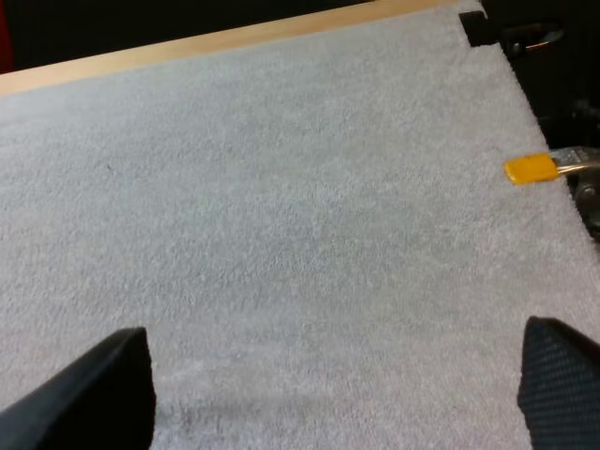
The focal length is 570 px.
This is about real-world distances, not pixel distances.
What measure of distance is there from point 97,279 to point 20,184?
0.527 feet

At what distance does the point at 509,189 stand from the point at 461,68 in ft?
0.52

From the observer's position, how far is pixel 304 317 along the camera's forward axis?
0.37 m

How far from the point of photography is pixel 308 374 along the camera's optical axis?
1.130ft

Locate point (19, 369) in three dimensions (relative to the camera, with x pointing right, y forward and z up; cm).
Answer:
(-19.2, 38.5, -9.1)

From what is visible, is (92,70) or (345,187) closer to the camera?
(345,187)

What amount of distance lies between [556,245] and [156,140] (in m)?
0.35

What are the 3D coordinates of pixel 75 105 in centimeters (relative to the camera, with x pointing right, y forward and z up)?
(-23.8, 59.2, 13.2)

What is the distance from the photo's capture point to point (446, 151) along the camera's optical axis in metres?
0.45

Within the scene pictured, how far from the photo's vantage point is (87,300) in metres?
0.41

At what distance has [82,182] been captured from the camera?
0.51m

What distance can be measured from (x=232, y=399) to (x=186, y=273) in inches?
4.42

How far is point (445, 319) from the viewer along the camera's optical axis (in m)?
0.35

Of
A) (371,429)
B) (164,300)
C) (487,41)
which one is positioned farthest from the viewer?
(487,41)

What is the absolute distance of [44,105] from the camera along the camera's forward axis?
0.60m

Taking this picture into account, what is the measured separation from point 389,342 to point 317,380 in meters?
0.05

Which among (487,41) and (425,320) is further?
(487,41)

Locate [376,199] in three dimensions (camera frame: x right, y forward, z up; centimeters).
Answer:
(5.3, 43.1, 2.6)

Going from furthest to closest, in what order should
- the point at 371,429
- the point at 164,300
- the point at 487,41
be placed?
the point at 487,41 > the point at 164,300 > the point at 371,429

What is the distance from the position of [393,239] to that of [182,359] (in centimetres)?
16.5

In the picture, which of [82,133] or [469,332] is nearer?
[469,332]

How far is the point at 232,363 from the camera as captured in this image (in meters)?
0.36

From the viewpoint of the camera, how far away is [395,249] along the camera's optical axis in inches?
15.66
